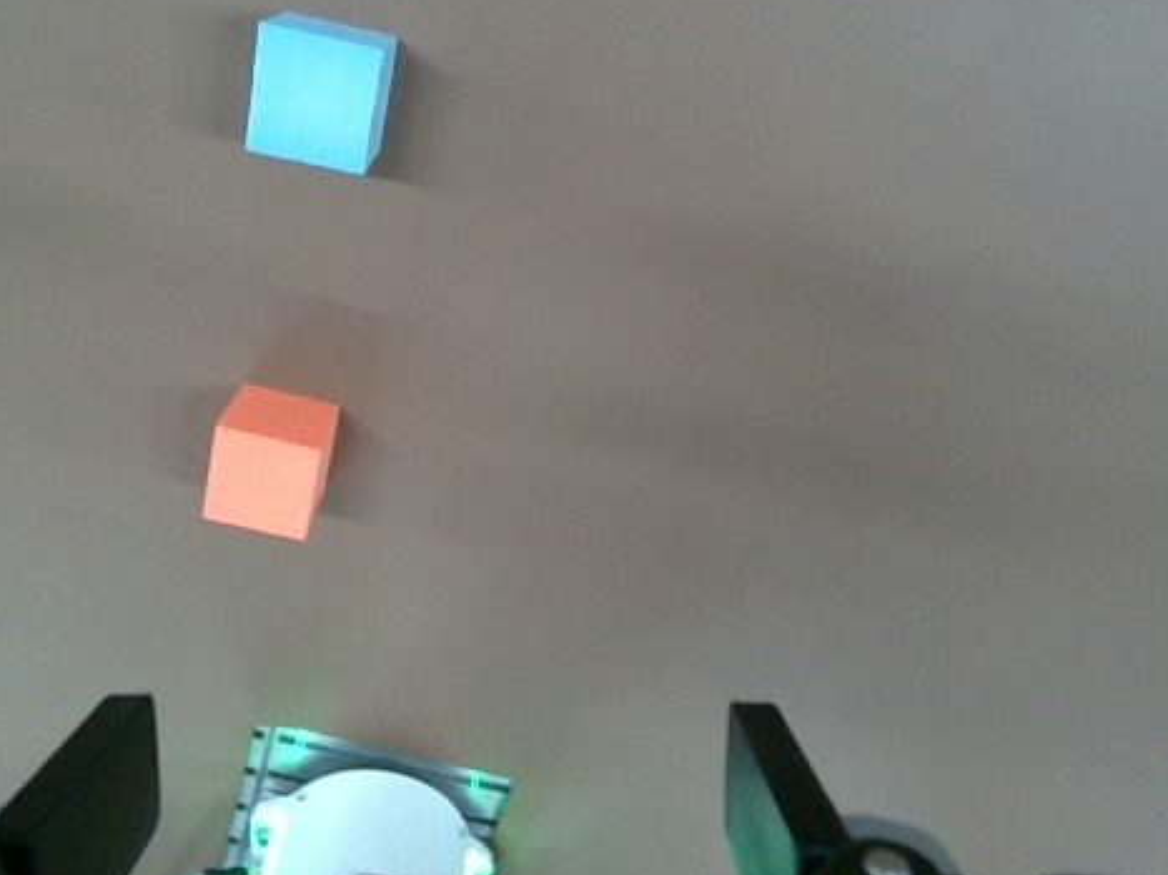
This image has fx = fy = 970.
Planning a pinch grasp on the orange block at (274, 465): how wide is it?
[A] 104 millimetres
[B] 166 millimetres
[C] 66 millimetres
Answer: C
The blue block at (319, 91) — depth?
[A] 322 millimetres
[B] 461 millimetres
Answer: B
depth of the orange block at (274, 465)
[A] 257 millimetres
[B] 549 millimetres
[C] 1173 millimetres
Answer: B
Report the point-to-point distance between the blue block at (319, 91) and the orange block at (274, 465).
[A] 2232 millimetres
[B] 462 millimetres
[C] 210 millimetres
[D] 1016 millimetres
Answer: C
